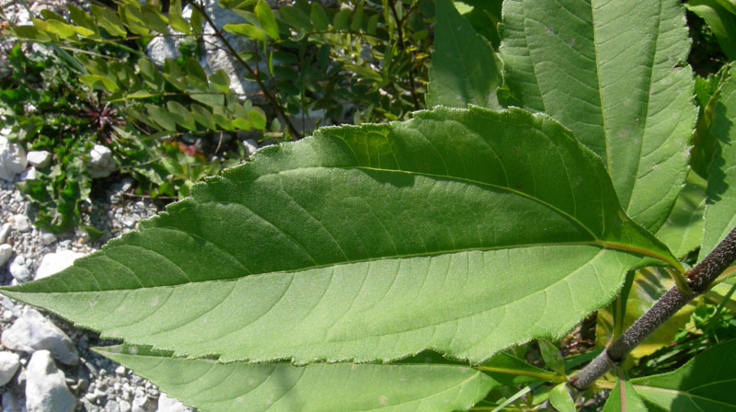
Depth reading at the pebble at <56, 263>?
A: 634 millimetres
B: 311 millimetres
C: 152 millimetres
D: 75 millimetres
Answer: B
